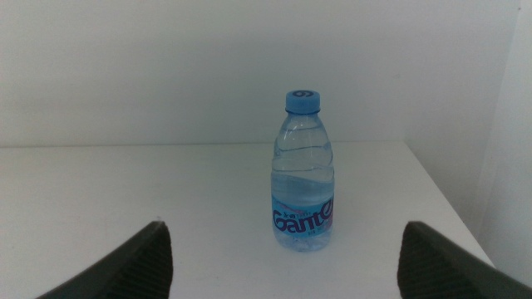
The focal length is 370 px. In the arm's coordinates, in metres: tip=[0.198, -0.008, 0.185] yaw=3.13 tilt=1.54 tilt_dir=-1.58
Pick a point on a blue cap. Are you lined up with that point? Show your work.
Blue cap: at (302, 99)
Where the gripper would land if it went straight down: below the picture
Error right in the picture ≈ 0.025 m
Error up in the picture ≈ 0.232 m
Picture right, in the arm's axes = (cos(yaw), sin(yaw)) = (cos(3.13), sin(3.13)) = (-1.000, 0.012)
Picture up, in the arm's axes = (-sin(yaw), cos(yaw)) = (-0.012, -1.000)
Move = error right * picture right + error up * picture up = 0.025 * (-1.000, 0.012) + 0.232 * (-0.012, -1.000) = (-0.028, -0.232) m
Target = tip + move = (0.198, -0.008) + (-0.028, -0.232) = (0.170, -0.240) m
Length of the move = sqrt((-0.028)^2 + (-0.232)^2) = 0.234 m
Lined up (within 0.02 m)? 0.234 >= 0.02, so no
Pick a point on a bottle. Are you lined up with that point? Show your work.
Bottle: at (302, 162)
Where the gripper would land if it went straight down: below the picture
Error right in the picture ≈ 0.025 m
Error up in the picture ≈ 0.227 m
Picture right, in the arm's axes = (cos(yaw), sin(yaw)) = (cos(3.13), sin(3.13)) = (-1.000, 0.012)
Picture up, in the arm's axes = (-sin(yaw), cos(yaw)) = (-0.012, -1.000)
Move = error right * picture right + error up * picture up = 0.025 * (-1.000, 0.012) + 0.227 * (-0.012, -1.000) = (-0.028, -0.227) m
Target = tip + move = (0.198, -0.008) + (-0.028, -0.227) = (0.170, -0.235) m
Length of the move = sqrt((-0.028)^2 + (-0.227)^2) = 0.229 m
Lined up (within 0.02 m)? 0.229 >= 0.02, so no
